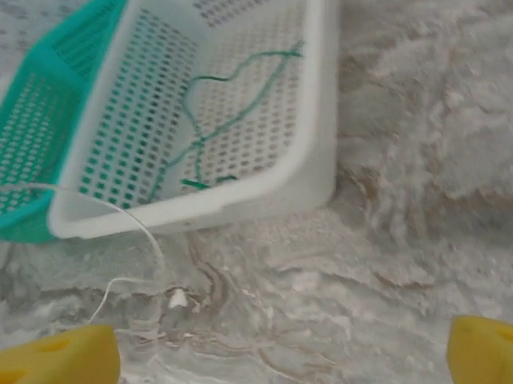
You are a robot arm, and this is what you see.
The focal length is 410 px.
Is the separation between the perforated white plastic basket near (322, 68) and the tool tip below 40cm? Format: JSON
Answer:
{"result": true}
